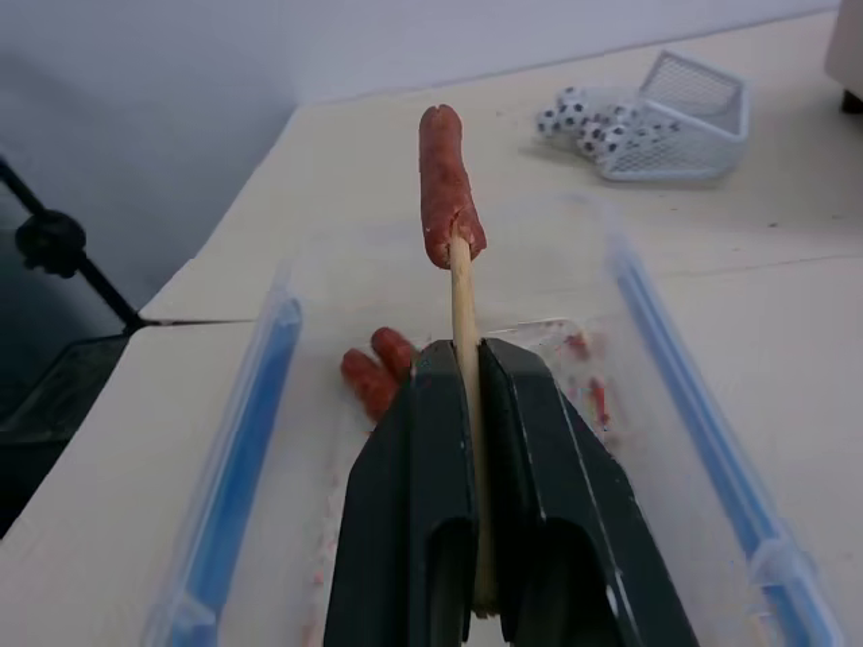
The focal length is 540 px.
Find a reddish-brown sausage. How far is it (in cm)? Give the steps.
Position in the image: (444, 186)
Edge pixels: (421, 191), (469, 181)
Apparent size = √((469 − 421)² + (191 − 181)²) = 49 px
Physical size ≈ 1.3 cm
Distance = focal length × physical size / apparent size = 540 × 1.3 / 49 = 14.3 cm
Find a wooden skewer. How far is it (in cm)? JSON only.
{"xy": [461, 303], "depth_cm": 10.2}
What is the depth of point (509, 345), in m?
0.088
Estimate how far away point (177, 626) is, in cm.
17.1
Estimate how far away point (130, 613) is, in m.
0.175
